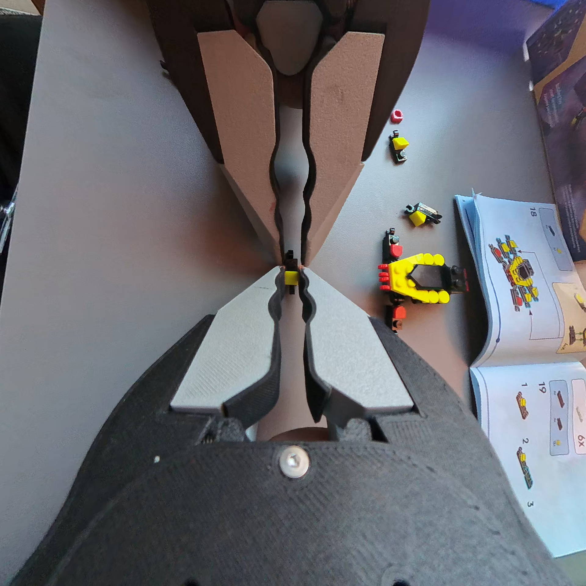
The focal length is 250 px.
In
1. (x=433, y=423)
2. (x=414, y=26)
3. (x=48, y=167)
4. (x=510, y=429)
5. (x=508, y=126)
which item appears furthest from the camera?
(x=508, y=126)

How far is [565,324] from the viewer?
0.176 meters

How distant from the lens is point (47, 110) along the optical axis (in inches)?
5.52

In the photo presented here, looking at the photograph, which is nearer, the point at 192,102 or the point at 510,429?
the point at 192,102

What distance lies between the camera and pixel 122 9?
6.05 inches

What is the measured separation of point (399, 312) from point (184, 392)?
134mm

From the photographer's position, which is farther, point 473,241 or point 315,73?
point 473,241

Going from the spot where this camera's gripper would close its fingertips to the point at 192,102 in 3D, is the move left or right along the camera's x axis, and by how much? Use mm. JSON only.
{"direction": "left", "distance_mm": 38}

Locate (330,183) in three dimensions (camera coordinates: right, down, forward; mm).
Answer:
(18, -51, 114)

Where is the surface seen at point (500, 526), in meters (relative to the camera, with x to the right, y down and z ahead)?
(0.037, 0.042, 0.044)

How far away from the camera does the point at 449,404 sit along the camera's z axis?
6.5cm

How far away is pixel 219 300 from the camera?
5.86 inches

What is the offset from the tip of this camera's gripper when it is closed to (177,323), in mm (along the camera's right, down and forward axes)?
(-67, 32, -10)

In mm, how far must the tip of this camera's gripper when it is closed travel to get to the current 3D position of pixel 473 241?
135

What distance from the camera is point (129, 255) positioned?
141mm

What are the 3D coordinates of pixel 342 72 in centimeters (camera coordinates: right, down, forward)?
(1.8, -8.2, 9.1)

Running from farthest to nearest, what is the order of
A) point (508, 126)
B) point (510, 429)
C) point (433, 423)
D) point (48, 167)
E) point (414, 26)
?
point (508, 126) → point (510, 429) → point (48, 167) → point (414, 26) → point (433, 423)

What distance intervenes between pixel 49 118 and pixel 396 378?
221 mm

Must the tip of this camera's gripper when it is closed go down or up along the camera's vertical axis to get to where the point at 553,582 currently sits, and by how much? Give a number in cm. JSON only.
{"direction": "down", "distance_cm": 6.0}

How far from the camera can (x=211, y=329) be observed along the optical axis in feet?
0.292

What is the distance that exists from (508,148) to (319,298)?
0.749 ft

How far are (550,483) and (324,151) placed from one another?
10.75 inches

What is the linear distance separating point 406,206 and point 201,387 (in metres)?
0.176

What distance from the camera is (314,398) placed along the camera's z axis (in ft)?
0.245

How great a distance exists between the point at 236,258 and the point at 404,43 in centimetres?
12.0

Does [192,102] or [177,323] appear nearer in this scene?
[192,102]

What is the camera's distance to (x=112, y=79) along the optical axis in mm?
149
